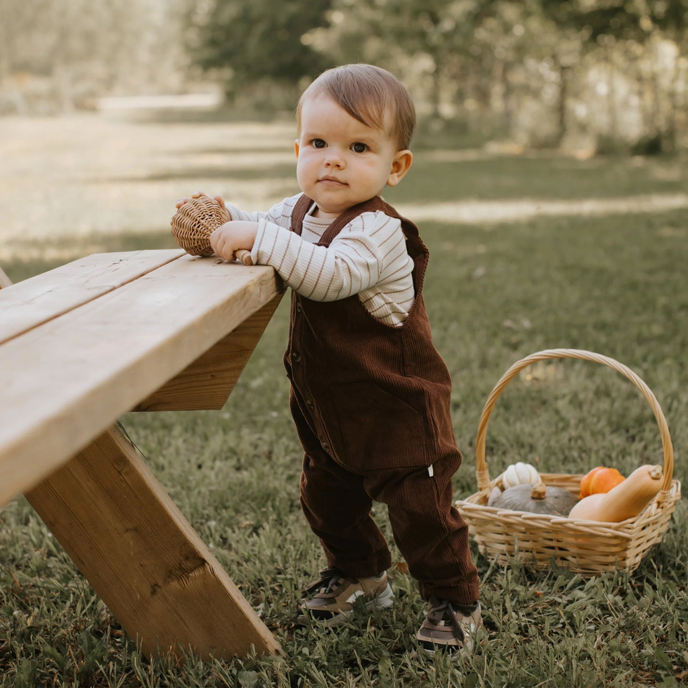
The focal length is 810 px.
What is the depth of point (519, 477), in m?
2.621
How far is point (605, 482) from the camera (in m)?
2.545
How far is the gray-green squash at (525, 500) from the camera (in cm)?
248.6
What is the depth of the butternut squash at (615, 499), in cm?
233.2
